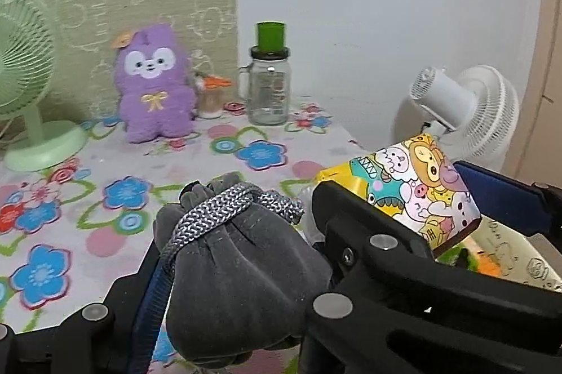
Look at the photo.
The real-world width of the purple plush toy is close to one hundred thirty millimetres.
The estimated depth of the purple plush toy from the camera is five hundred ninety-seven millimetres.
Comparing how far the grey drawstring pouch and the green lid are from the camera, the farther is the green lid.
